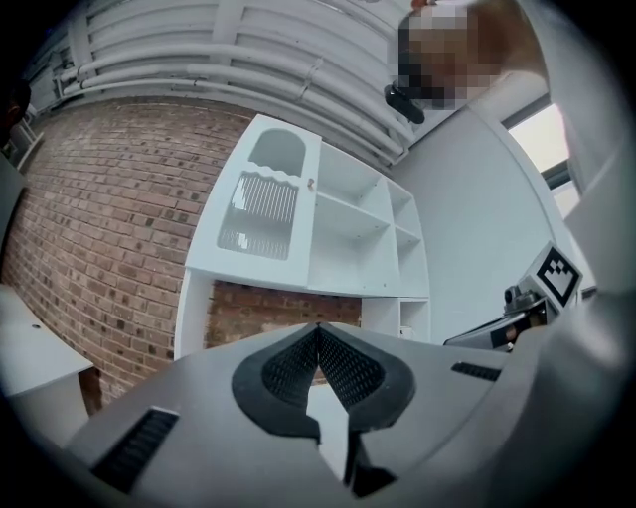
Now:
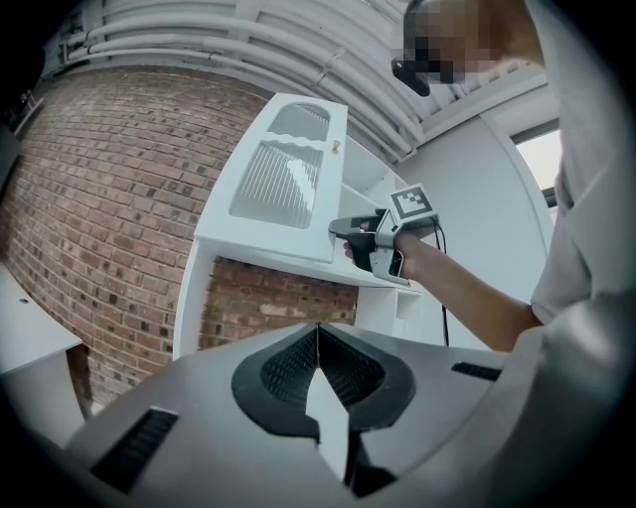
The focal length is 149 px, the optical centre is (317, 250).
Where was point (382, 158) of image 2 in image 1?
[374, 163]
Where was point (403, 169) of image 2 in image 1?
[398, 171]
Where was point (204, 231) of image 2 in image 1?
[193, 263]
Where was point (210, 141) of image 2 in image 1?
[201, 167]
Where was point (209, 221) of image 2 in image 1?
[197, 253]
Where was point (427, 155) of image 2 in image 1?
[420, 154]
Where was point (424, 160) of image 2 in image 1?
[418, 159]
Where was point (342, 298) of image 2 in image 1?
[345, 310]
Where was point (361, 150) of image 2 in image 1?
[349, 160]
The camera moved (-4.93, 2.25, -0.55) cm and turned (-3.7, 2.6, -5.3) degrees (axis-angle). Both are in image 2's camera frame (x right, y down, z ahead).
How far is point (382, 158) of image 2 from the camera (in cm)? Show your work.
Match in image 1: (374, 163)
Lens distortion: too large to triangulate
Estimated depth ≈ 139.4 cm
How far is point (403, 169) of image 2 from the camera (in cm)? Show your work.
Match in image 1: (398, 171)
Lens distortion: too large to triangulate
Estimated depth ≈ 141.0 cm
